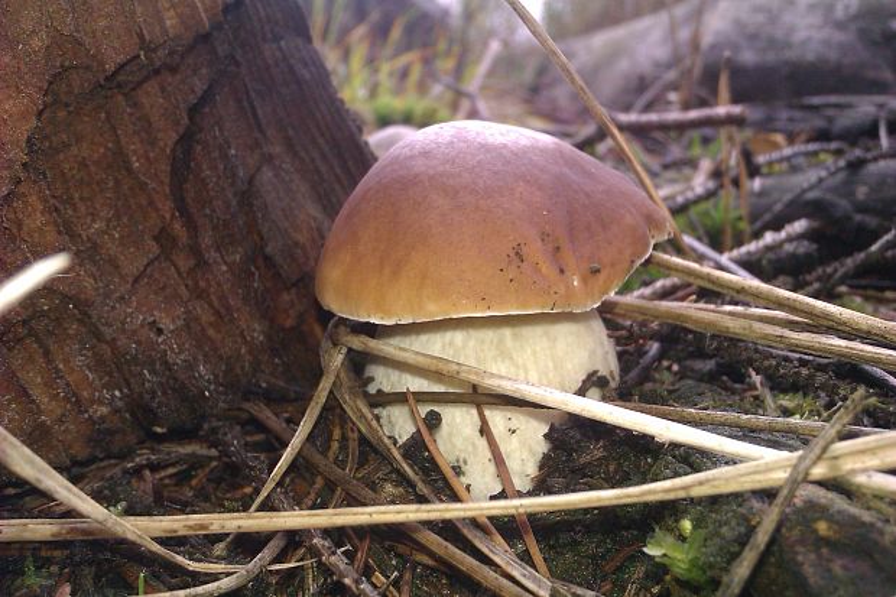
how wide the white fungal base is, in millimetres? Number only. 71
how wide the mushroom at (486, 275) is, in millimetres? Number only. 101
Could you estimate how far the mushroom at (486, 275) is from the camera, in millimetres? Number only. 218
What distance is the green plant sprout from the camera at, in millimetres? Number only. 195
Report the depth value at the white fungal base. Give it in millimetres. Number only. 254
